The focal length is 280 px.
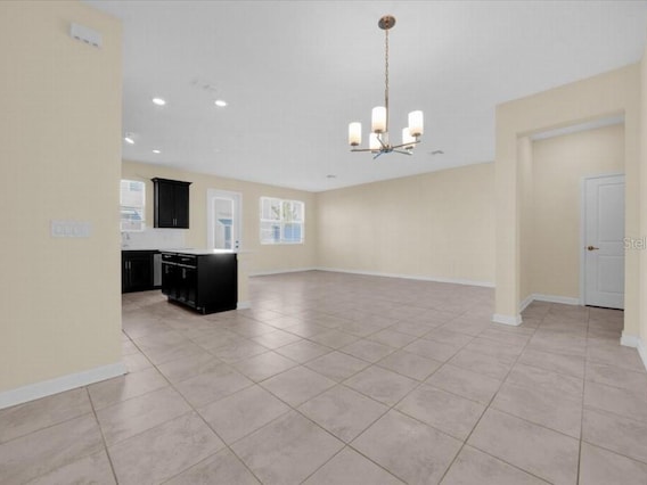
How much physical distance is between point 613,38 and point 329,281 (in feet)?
20.3

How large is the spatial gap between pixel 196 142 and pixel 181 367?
162 inches

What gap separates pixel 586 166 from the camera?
4463mm

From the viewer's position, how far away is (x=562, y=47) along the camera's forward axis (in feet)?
8.47

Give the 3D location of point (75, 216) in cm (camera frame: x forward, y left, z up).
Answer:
(210, 181, 19)

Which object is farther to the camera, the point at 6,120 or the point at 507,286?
the point at 507,286

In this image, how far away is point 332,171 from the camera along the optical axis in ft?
23.7

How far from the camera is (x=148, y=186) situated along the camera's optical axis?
655 centimetres

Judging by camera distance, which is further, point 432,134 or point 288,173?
point 288,173

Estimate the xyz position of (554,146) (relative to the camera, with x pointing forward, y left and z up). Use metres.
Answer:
(4.76, -3.90, 1.62)

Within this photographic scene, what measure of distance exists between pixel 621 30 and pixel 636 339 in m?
2.87

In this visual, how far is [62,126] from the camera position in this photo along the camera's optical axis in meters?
2.05

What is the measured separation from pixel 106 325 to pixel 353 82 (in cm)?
333

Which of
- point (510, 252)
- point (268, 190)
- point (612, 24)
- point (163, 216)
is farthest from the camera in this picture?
point (268, 190)

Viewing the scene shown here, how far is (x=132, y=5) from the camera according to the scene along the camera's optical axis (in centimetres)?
219

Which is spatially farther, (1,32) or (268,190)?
(268,190)

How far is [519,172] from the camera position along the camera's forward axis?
12.5ft

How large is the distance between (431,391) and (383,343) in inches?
37.4

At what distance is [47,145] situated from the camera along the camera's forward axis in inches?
78.7

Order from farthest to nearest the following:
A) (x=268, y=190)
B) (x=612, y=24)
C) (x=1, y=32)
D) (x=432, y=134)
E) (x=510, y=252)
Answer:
(x=268, y=190), (x=432, y=134), (x=510, y=252), (x=612, y=24), (x=1, y=32)

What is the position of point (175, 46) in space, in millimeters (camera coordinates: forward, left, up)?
(2646, 1362, 1817)

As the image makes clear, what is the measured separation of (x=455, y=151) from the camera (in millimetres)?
5731

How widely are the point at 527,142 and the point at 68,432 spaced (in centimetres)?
624
